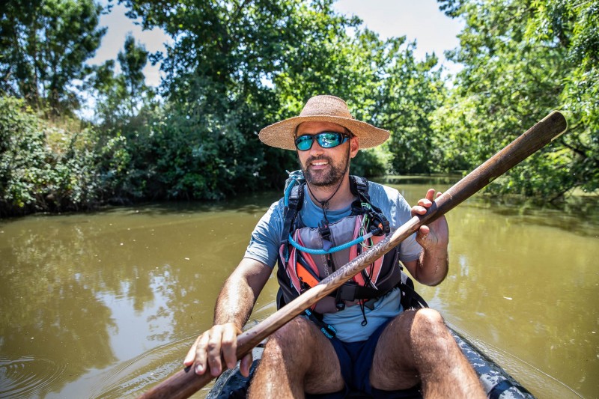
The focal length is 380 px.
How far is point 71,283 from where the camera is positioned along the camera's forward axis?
4.57m

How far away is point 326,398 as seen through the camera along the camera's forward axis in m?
1.72

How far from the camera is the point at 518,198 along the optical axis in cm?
1207

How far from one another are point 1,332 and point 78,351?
91 centimetres

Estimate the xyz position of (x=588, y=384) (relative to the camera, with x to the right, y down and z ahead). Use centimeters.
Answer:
(189, 121, 252)

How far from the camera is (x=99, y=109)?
10.9 metres

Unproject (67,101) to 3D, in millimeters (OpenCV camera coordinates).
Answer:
(-11368, -4812, 18828)

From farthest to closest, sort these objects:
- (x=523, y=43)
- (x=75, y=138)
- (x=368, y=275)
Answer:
(x=75, y=138), (x=523, y=43), (x=368, y=275)

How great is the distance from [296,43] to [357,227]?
12331 mm

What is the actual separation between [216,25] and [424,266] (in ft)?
42.6

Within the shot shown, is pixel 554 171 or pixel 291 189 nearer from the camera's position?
pixel 291 189

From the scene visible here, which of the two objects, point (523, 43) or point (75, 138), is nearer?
point (523, 43)

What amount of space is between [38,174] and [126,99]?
3.71 metres

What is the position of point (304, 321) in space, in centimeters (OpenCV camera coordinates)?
(2, 54, 170)

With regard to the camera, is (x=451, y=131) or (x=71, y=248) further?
(x=451, y=131)

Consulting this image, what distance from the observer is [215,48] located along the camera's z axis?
13.5 m

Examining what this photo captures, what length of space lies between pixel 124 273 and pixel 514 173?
9.06 metres

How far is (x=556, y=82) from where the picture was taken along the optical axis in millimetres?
7699

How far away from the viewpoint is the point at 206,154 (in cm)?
1100

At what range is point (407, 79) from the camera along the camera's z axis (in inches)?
774

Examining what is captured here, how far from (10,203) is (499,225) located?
10400 mm

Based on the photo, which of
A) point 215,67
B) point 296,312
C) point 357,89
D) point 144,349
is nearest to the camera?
point 296,312

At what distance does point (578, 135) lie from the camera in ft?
27.4
